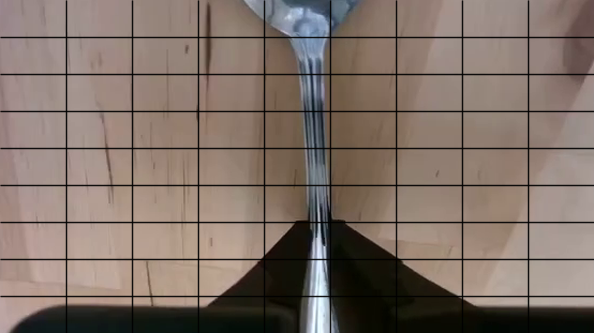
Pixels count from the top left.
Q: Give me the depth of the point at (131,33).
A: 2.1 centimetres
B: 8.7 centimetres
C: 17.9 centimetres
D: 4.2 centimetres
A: B
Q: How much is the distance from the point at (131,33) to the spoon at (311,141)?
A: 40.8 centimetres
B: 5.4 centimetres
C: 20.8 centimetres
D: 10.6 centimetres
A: B
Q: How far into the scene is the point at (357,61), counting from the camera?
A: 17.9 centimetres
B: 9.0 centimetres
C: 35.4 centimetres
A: B
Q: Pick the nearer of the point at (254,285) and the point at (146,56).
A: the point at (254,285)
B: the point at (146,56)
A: A
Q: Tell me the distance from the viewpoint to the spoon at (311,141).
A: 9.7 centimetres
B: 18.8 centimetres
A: A
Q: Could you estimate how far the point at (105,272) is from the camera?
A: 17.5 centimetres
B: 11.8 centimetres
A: B
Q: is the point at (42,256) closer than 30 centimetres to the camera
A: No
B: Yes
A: B
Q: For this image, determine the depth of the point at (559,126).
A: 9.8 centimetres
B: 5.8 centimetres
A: A
